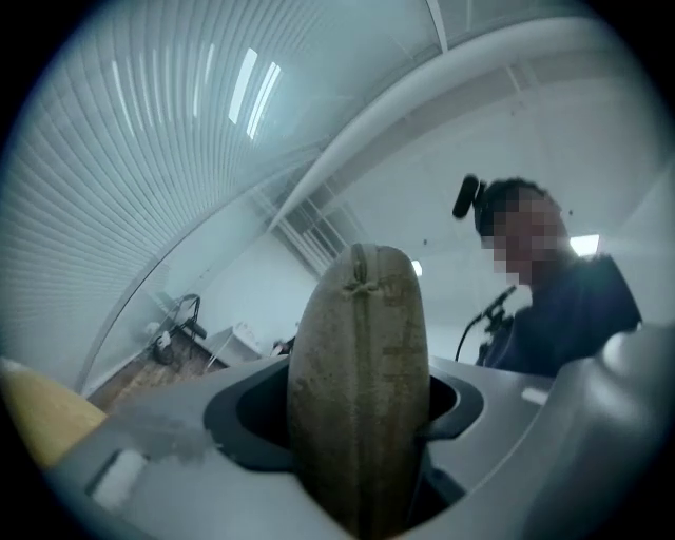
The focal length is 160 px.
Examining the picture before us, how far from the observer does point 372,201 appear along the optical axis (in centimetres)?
255.3

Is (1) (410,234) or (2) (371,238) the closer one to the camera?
(1) (410,234)

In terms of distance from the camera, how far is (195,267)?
1116 mm

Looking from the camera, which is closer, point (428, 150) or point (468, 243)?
point (428, 150)

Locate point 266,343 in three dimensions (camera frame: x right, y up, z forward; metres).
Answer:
(-1.539, -1.447, 2.911)

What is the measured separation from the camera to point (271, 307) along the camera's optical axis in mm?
3056

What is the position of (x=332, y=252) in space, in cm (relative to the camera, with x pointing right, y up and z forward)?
(-21.7, 46.1, 369.5)

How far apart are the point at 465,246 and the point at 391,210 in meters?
1.327

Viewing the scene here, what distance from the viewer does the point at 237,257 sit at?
2.670 m

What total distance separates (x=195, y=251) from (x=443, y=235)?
3014mm

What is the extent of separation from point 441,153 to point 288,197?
2019mm

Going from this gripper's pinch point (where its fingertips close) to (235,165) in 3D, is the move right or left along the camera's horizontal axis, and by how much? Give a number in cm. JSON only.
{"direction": "left", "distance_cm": 47.1}

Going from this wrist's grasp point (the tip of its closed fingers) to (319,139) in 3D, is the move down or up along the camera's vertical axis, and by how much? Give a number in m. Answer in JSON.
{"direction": "up", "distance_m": 1.015}

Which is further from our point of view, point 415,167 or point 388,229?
point 388,229

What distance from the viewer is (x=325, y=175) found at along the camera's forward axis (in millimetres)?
2278

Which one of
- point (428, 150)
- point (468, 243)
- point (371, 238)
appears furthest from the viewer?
point (371, 238)

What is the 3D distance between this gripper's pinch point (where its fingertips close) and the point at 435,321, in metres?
3.998

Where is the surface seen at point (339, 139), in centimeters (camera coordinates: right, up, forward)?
(-2.6, 113.4, 113.2)

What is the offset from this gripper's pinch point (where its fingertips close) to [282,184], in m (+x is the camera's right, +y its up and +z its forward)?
(-0.549, 0.852, 1.174)

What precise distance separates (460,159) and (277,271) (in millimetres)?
3553

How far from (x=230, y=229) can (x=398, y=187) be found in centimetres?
222.9

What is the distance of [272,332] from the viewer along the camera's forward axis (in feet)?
9.914

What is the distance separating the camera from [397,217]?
252.7cm

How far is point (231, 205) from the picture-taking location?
0.825 metres

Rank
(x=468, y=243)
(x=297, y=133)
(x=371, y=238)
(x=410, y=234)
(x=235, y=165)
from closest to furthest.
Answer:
(x=235, y=165), (x=297, y=133), (x=468, y=243), (x=410, y=234), (x=371, y=238)

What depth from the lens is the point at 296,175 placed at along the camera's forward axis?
136.9 cm

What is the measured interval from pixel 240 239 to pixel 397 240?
254.5 centimetres
